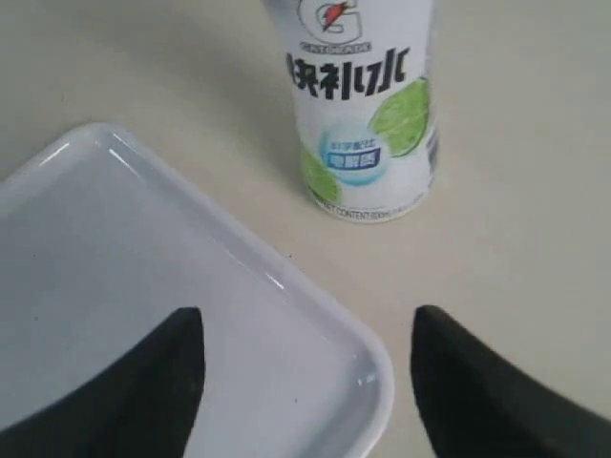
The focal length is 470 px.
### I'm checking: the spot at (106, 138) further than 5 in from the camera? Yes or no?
Yes.

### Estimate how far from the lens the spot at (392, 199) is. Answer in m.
Approximately 0.224 m.

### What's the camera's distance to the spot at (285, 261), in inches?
Approximately 9.4 in.

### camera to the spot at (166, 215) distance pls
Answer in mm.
Approximately 273 mm.

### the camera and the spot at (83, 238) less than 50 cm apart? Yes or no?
Yes.

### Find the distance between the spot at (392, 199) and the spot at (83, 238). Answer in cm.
Approximately 18.0 cm.

